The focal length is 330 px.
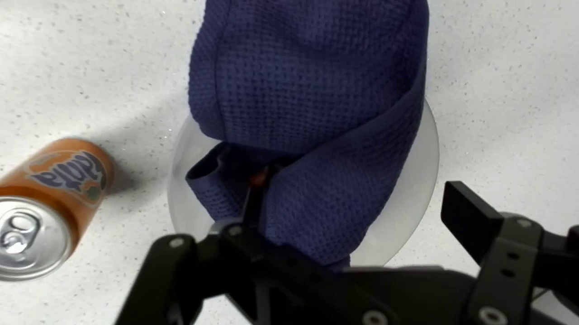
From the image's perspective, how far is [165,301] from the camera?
0.276 feet

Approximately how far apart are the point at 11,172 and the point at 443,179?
39.0 cm

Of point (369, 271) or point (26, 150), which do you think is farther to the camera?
point (26, 150)

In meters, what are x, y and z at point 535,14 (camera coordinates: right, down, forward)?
(0.246, -0.150, 0.336)

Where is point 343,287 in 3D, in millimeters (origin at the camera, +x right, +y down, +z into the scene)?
(12, 30, 79)

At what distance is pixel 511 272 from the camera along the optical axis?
8.5 centimetres

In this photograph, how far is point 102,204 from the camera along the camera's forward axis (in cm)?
29.0

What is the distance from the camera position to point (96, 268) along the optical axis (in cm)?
31.0

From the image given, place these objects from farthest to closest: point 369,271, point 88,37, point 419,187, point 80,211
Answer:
point 419,187, point 88,37, point 80,211, point 369,271

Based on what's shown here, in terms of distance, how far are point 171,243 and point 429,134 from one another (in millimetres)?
232

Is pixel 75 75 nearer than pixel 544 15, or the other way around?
pixel 75 75

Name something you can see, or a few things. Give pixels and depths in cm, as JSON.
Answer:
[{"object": "pale translucent bowl", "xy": [414, 189], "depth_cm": 29.0}, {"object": "dark blue towel", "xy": [299, 90], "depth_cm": 15.7}]

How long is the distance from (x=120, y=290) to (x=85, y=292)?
0.099 feet

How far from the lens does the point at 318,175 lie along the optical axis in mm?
168

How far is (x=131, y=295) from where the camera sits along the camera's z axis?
3.43 inches

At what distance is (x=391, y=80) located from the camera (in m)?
0.161

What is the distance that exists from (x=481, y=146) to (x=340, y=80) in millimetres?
297

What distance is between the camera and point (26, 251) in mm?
181
